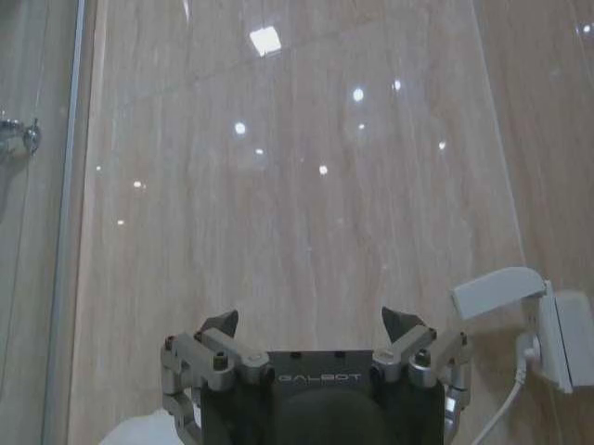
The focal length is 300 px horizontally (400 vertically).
Tell which is farther away: the spot at pixel (505, 408) or the spot at pixel (181, 263).
Answer: spot at pixel (181, 263)
In three-dimensional space, how far apart are the spot at pixel (113, 205) and the spot at pixel (83, 280)? Give it in centimetres.
Answer: 16.7
how far away is the spot at pixel (113, 205) from the camera in this shot
Give it in centimetres.
Answer: 81.9
For this image, determine the depth of the spot at pixel (428, 286). Give it in centimetres.
Answer: 58.2
Now find how far the spot at pixel (86, 328) is from the spot at pixel (143, 133). Give it in centimetres.
Answer: 41.4
Camera distance of the spot at pixel (143, 133)? Give it in centimetres.
Answer: 84.0
